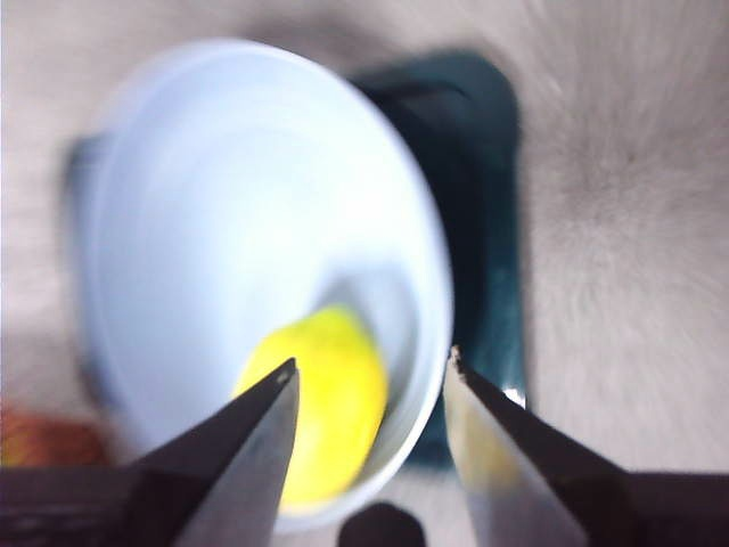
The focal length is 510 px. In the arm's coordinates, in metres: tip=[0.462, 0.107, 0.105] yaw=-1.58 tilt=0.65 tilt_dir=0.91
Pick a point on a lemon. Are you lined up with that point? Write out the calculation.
Lemon: pixel (325, 399)
Spot straight below the gripper: (482, 354)
Offset right in the picture ≈ -0.039 m
Offset up in the picture ≈ -0.012 m
Picture right, in the arm's axes = (cos(yaw), sin(yaw)) = (cos(-1.58), sin(-1.58)) = (-0.009, -1.000)
Picture up, in the arm's axes = (-sin(yaw), cos(yaw)) = (1.000, -0.009)
Move = offset right * picture right + offset up * picture up = -0.039 * (-0.009, -1.000) + (-0.012) * (1.000, -0.009) = (-0.012, 0.039) m
Target = tip + move = (0.462, 0.107) + (-0.012, 0.039) = (0.450, 0.146) m
Distance to move = sqrt((-0.012)^2 + 0.039^2) = 0.041 m
Lined up (within 0.02 m)? 0.041 >= 0.02, so no
